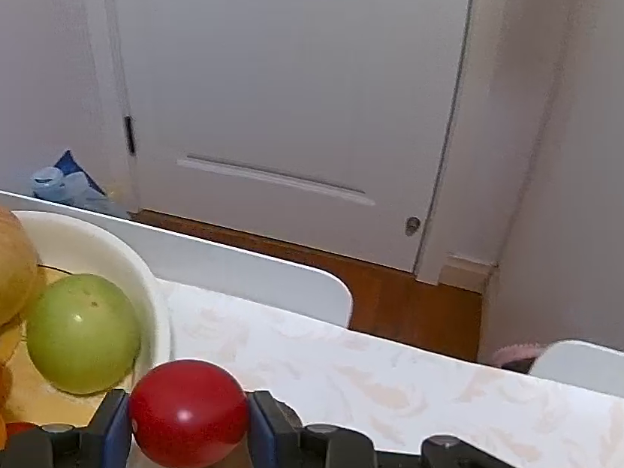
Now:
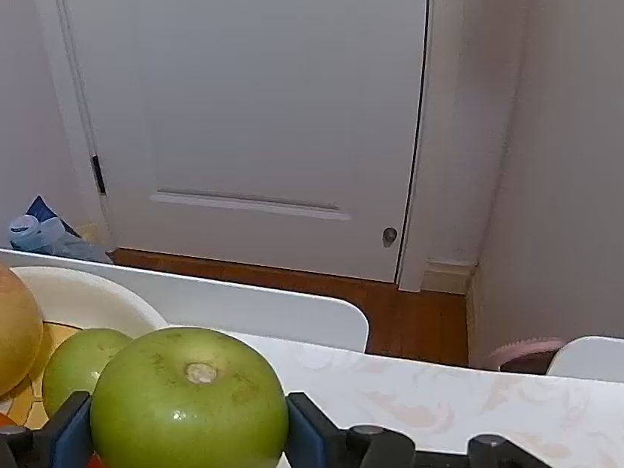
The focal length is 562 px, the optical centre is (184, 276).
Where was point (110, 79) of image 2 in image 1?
[148, 41]
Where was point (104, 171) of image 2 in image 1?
[136, 132]
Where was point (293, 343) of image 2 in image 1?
[275, 310]
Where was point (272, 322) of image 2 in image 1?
[259, 287]
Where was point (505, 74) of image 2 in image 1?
[542, 77]
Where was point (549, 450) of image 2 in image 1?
[520, 450]
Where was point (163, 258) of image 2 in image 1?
[185, 223]
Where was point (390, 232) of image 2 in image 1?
[413, 221]
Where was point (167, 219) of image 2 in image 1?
[193, 185]
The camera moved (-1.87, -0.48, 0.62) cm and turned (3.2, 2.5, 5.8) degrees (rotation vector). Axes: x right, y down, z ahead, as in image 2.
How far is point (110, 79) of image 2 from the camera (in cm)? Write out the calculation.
In image 1: (148, 41)
Lens distortion: too large to triangulate
Estimated depth ≈ 122.7 cm
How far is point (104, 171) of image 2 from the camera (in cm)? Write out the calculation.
In image 1: (136, 132)
Lens distortion: small
Without the rotation = (136, 132) rotated by (-3.2, -2.5, -5.8) degrees = (99, 171)
Shift in x = 99 - 104 = -5 px, too small to triangulate
Estimated depth ≈ 142.1 cm
